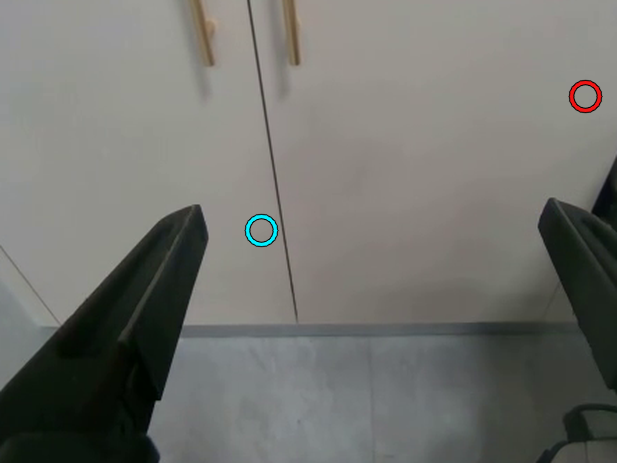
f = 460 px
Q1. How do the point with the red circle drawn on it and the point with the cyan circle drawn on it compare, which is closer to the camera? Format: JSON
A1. {"value": "point with the red circle drawn on it"}

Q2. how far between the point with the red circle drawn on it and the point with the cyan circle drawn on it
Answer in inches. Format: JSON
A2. {"value_in": 15.4}

